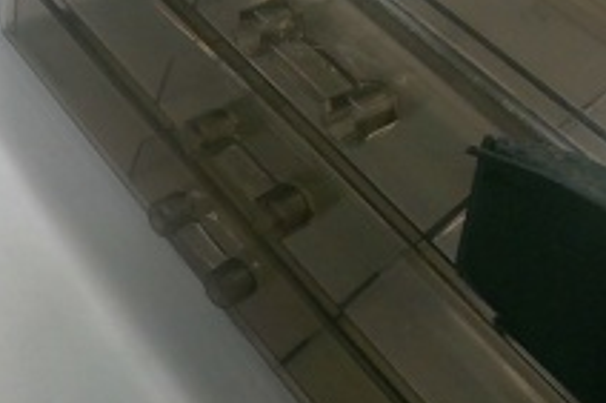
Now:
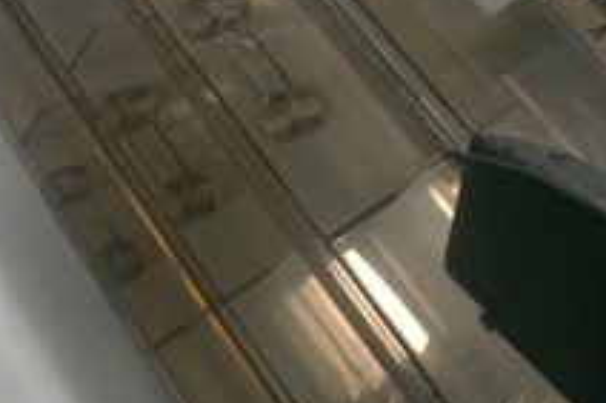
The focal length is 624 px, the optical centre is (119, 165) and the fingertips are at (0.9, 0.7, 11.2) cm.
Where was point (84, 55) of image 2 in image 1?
[166, 87]
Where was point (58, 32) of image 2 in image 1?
[141, 69]
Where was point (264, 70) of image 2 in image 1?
[326, 75]
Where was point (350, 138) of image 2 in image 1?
[437, 128]
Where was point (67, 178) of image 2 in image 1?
[167, 206]
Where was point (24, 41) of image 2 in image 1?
[113, 82]
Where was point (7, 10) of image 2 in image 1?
[94, 55]
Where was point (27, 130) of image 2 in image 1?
[131, 164]
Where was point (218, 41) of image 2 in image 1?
[274, 54]
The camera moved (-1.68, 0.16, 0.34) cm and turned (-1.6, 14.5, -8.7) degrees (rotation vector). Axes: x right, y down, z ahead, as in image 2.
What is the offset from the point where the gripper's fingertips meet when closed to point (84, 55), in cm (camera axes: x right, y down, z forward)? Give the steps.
Match in image 1: (166, 87)
Lens distortion: small
With the camera's turn undone = (166, 87) rotated by (1.6, -14.5, 8.7) degrees = (20, 64)
Parallax in x = 20 - 84 = -64 px
Pixels from centre = 20 - 119 = -99 px
Depth = (focal length · move right - pixels from centre · move ahead) / parallax = (624 · (-1.68) - (-99) · 0.34) / (-64) = (-1048.32 - (-33.66)) / (-64) = -1014.66 / (-64) = 15.9 cm
Right of the camera = (x - centre x) · depth / focal length = (84 - 119) · 15.9 / 624 = -0.9 cm
Down from the camera = (y - centre y) · depth / focal length = (55 - 165) · 15.9 / 624 = -2.8 cm
Offset = (right, down, depth) - fingertips = (-0.9, -2.8, 15.9) - (0.9, 0.7, 11.2) = (-1.8, -3.5, 4.7) cm
Would the fingertips close on that exact spot? no
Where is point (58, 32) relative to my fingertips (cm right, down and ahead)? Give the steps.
Match in image 1: (141, 69)
Lens distortion: small
With the camera's turn undone = (141, 69) rotated by (1.6, -14.5, 8.7) degrees = (-3, 41)
Parallax in x = -3 - 58 = -61 px
Pixels from centre = -3 - 119 = -122 px
Depth = (focal length · move right - pixels from centre · move ahead) / parallax = (624 · (-1.68) - (-122) · 0.34) / (-61) = (-1048.32 - (-41.48)) / (-61) = -1006.84 / (-61) = 16.5 cm
Right of the camera = (x - centre x) · depth / focal length = (58 - 119) · 16.5 / 624 = -1.6 cm
Down from the camera = (y - centre y) · depth / focal length = (32 - 165) · 16.5 / 624 = -3.5 cm
Offset = (right, down, depth) - fingertips = (-1.6, -3.5, 16.5) - (0.9, 0.7, 11.2) = (-2.5, -4.2, 5.3) cm
Would the fingertips close on that exact spot? no
